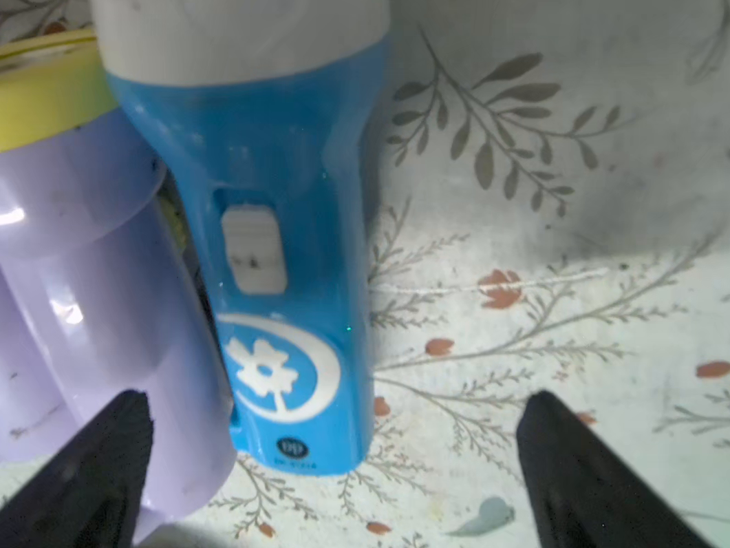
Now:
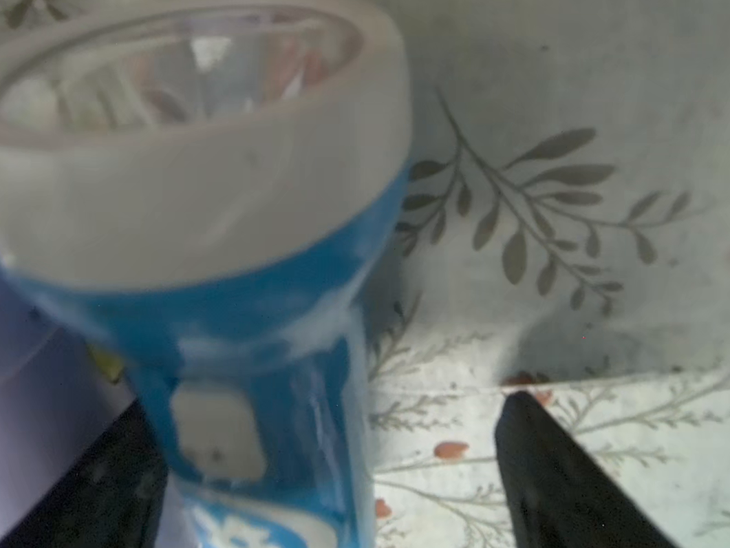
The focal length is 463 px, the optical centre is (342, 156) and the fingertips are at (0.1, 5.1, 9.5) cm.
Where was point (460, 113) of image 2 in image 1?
[436, 43]
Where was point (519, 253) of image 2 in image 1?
[488, 161]
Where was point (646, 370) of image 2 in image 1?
[598, 268]
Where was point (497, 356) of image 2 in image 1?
[475, 255]
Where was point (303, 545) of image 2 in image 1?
[314, 371]
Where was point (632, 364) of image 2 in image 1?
[586, 262]
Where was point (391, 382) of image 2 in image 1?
[387, 282]
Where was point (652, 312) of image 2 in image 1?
[599, 213]
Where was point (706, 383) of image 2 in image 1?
[649, 279]
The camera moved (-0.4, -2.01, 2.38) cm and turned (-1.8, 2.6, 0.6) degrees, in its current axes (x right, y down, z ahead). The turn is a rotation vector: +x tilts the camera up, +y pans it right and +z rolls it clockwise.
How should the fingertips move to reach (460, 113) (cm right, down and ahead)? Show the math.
Match in image 1: (436, 43)
Lens distortion: small
With the camera's turn undone = (436, 43) rotated by (1.8, -2.6, -0.6) degrees = (414, 28)
Parallax in y = 28 − 113 = -85 px
Pixels from centre = 28 − 156 = -128 px
Depth = (focal length × move down − pixels from centre × move ahead) / parallax = (463 × (-2.01) − (-128) × 2.38) / (-85) = (-930.63 − (-304.64)) / (-85) = -625.99 / (-85) = 7.4 cm
Right of the camera = (x − centre x) × depth / focal length = (460 − 342) × 7.4 / 463 = 1.9 cm
Down from the camera = (y − centre y) × depth / focal length = (113 − 156) × 7.4 / 463 = -0.7 cm
Offset = (right, down, depth) − fingertips = (1.9, -0.7, 7.4) − (0.1, 5.1, 9.5) = (1.8, -5.8, -2.1) cm
Between the fingers? no
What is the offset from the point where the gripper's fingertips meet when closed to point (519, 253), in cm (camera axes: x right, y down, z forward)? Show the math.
Match in image 1: (488, 161)
Lens distortion: small
With the camera's turn undone = (488, 161) rotated by (1.8, -2.6, -0.6) degrees = (465, 145)
Parallax in y = 145 − 253 = -108 px
Pixels from centre = 145 − 156 = -11 px
Depth = (focal length × move down − pixels from centre × move ahead) / parallax = (463 × (-2.01) − (-11) × 2.38) / (-108) = (-930.63 − (-26.18)) / (-108) = -904.45 / (-108) = 8.4 cm
Right of the camera ≈ 3.2 cm
Down from the camera ≈ 1.6 cm
Offset = (right, down, depth) − fingertips = (3.2, 1.6, 8.4) − (0.1, 5.1, 9.5) = (3.1, -3.5, -1.1) cm
Between the fingers? no
